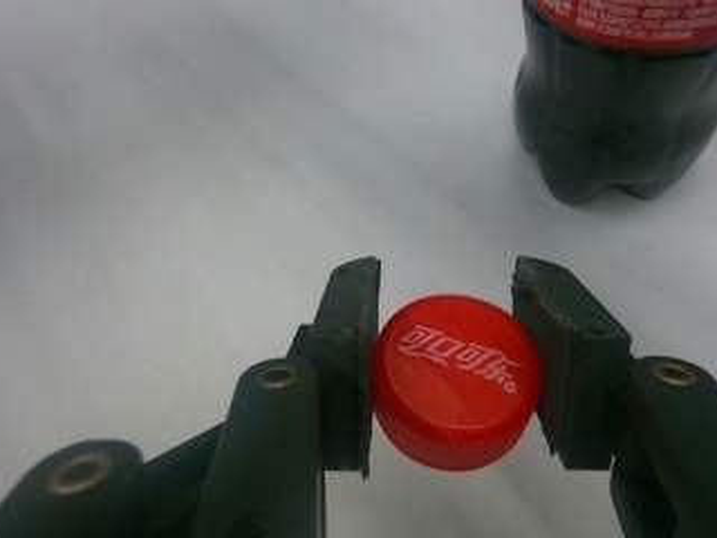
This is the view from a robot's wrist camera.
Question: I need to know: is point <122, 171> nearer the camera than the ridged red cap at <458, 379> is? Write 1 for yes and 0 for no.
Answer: 0

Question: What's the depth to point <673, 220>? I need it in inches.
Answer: From the lens, point <673, 220> is about 5.9in away.

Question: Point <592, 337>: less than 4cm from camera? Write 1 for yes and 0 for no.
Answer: 0

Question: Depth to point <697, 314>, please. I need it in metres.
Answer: From the lens, point <697, 314> is about 0.134m away.

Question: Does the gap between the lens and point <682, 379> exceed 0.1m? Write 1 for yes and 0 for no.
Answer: 0

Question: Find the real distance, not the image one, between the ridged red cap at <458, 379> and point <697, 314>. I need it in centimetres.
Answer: Point <697, 314> lies at a distance from the ridged red cap at <458, 379> of about 10.0cm.

